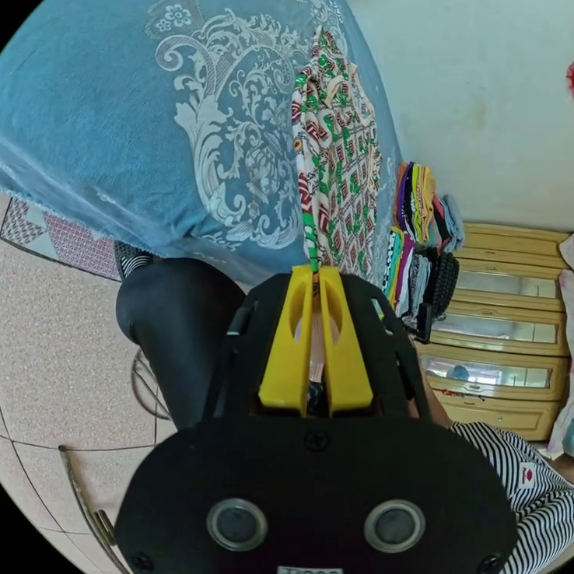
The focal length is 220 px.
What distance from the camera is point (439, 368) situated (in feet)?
6.005

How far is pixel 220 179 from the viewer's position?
0.920ft

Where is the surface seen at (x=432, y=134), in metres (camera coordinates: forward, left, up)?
(1.092, -1.012, 1.096)

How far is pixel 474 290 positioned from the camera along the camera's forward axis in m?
1.765

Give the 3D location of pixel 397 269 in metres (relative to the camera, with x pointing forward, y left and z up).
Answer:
(1.182, -0.647, 0.100)

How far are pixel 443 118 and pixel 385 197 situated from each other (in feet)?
2.578

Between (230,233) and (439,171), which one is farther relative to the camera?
(439,171)

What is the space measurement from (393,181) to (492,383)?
2.221 meters

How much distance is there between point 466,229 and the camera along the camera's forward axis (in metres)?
1.890

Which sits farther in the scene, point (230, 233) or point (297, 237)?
point (297, 237)

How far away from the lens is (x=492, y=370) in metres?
1.497

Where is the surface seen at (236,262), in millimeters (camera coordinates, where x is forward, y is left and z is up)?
(455, 106, 51)

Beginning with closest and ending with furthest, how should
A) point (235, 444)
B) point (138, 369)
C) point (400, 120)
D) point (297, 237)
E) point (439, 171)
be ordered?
point (235, 444) < point (297, 237) < point (138, 369) < point (400, 120) < point (439, 171)

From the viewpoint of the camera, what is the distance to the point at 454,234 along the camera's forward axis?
1593mm

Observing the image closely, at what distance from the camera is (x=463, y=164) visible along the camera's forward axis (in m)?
1.220

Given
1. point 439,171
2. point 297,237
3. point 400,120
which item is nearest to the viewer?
point 297,237

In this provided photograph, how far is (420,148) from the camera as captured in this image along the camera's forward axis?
127.6cm

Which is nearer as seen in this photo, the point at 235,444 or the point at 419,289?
the point at 235,444

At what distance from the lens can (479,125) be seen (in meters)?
0.815

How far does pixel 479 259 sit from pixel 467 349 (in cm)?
98.2

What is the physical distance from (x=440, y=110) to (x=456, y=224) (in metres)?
1.072

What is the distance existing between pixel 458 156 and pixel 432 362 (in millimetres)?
1990

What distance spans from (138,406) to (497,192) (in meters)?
3.040
